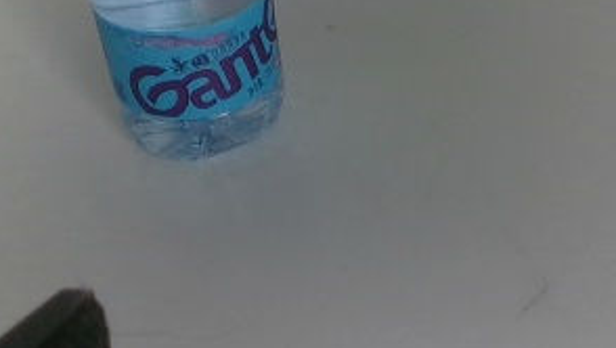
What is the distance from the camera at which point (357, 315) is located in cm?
29.9

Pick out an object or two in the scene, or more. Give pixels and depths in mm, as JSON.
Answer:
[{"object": "table", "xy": [558, 61], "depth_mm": 402}]

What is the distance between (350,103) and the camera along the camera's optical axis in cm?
39.0

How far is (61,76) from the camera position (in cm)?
42.3

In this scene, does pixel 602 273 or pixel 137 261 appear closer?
pixel 602 273

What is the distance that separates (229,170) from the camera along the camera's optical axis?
0.361 metres

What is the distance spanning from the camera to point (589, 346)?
281mm

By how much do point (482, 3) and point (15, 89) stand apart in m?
0.218

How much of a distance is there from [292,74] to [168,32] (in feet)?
0.341

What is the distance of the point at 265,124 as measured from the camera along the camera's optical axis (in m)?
0.369

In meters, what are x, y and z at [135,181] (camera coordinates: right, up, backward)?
(-0.065, -0.003, -0.361)

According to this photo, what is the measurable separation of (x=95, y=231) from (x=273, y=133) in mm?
81

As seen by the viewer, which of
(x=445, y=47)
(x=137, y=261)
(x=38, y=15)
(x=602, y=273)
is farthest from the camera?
(x=38, y=15)

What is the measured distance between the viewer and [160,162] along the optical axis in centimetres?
37.0

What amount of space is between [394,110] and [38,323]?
0.288 metres

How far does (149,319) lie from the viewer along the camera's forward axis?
304mm

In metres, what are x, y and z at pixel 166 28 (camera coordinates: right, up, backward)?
(-0.048, 0.049, -0.320)

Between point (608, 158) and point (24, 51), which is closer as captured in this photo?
point (608, 158)
